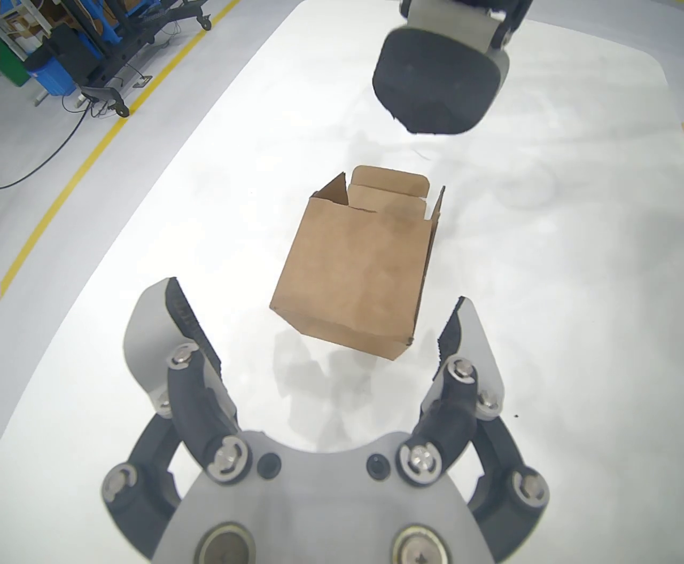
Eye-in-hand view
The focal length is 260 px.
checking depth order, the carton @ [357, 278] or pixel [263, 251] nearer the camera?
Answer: The carton @ [357, 278] is closest.
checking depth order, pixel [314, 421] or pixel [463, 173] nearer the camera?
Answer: Pixel [314, 421] is closest.
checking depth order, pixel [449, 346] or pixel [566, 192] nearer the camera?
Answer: Pixel [449, 346] is closest.
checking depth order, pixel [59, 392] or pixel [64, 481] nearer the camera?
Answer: Pixel [64, 481] is closest.
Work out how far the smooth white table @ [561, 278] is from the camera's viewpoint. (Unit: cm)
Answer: 21.0 cm.
